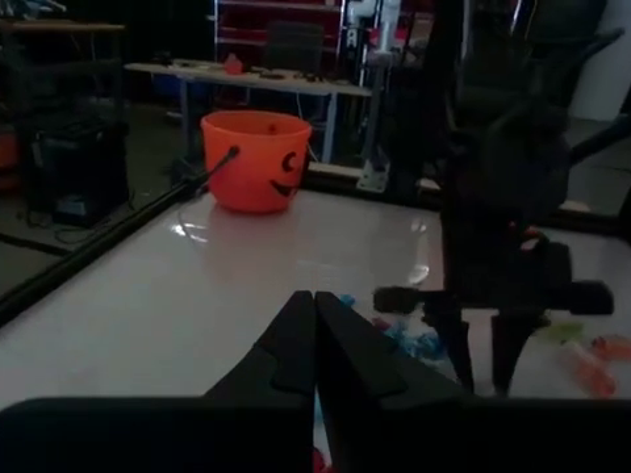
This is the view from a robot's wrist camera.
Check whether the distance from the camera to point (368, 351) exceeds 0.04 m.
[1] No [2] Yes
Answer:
2
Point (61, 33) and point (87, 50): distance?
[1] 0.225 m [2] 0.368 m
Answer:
1
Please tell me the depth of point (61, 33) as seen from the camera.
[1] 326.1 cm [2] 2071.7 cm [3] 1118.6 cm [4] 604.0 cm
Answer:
1
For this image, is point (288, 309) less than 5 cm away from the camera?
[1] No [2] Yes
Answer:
1
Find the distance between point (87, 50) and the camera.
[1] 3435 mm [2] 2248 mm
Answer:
1
